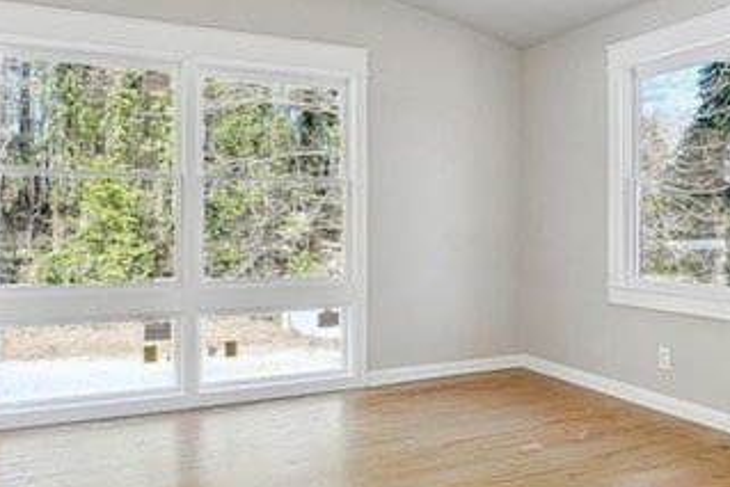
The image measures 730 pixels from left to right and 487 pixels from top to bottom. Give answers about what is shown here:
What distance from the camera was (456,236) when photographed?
5.24 meters

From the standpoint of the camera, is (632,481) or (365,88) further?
(365,88)

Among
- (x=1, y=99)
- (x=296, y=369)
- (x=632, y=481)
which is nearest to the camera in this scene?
(x=632, y=481)

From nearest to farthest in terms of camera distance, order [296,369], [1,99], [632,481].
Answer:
[632,481]
[1,99]
[296,369]

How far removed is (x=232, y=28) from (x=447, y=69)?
1.64 metres

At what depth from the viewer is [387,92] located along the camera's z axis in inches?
195

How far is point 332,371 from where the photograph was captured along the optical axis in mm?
4856

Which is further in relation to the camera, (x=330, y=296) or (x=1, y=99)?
(x=330, y=296)

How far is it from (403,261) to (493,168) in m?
1.07

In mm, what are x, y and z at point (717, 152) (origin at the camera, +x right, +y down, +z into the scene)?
(2057, -536, 3943)

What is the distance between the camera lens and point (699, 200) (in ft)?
13.4

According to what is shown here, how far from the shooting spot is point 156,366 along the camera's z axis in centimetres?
439

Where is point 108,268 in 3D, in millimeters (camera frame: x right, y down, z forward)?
(-1565, 150, 4262)

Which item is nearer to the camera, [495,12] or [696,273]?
[696,273]

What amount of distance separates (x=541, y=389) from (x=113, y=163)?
10.5ft

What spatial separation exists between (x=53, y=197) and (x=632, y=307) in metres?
3.67

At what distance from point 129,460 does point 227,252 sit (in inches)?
59.7

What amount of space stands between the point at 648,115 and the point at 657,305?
1.23m

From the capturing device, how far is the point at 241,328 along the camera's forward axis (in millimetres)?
4609

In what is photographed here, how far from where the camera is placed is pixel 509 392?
4.75 metres

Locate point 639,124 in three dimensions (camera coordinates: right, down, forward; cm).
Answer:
(181, -79, 446)

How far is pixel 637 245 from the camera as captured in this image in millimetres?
4484

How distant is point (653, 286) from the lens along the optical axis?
4314mm
